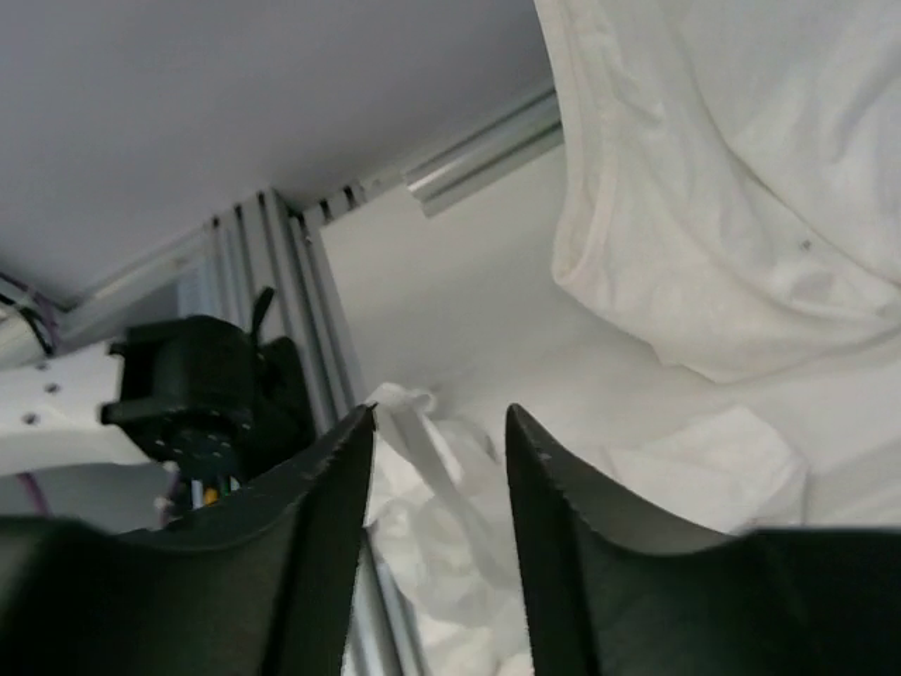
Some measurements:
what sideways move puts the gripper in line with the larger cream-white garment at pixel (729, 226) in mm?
157 mm right.
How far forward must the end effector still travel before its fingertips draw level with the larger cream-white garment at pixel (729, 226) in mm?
161 mm from the fingertips.
